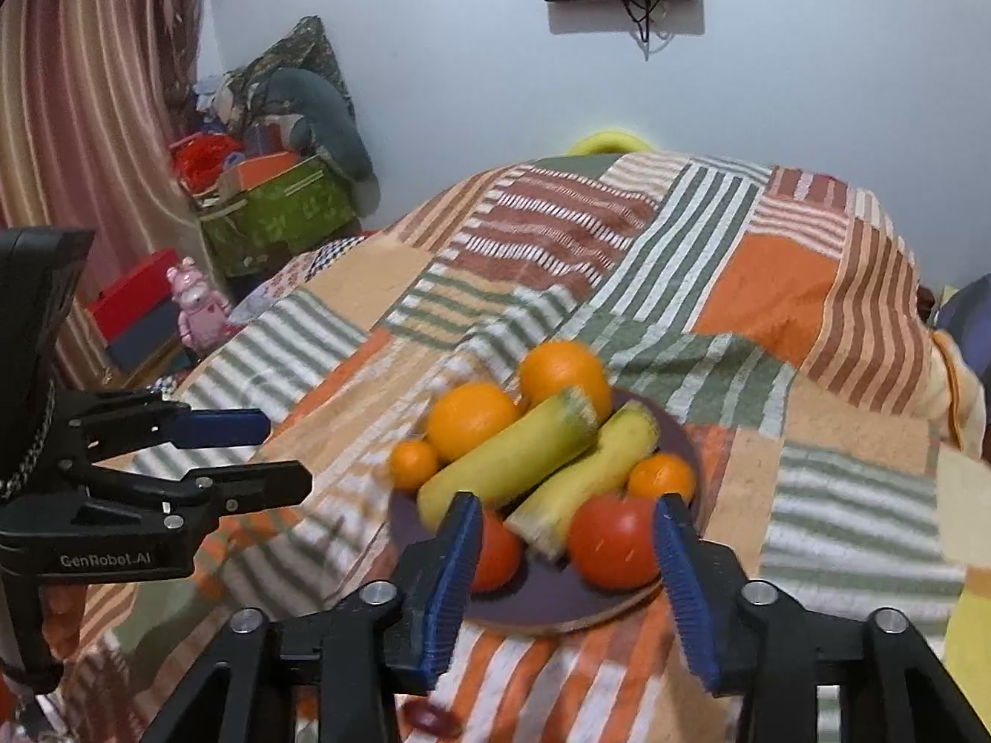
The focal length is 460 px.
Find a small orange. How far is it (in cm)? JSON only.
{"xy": [662, 474], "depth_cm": 23.8}
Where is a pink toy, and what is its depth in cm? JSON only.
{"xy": [205, 310], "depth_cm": 76.1}
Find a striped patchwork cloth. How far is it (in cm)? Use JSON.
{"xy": [745, 296], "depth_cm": 39.8}
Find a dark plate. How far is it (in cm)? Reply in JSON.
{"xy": [547, 598], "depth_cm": 22.0}
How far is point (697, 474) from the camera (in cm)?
25.6
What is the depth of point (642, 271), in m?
0.450
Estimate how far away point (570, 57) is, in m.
1.017
